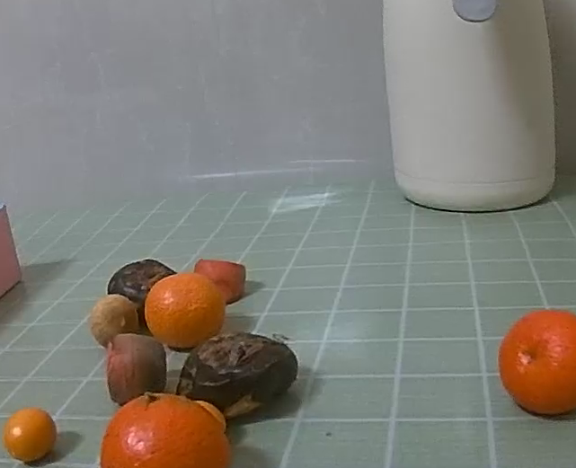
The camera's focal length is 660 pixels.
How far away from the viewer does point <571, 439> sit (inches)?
Point <571, 439> sits about 8.4 in away.
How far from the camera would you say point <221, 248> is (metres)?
It's 0.472 m away.
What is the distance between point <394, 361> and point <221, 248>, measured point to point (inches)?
It comes to 8.4 in.
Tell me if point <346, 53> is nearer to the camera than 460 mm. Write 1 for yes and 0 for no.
0
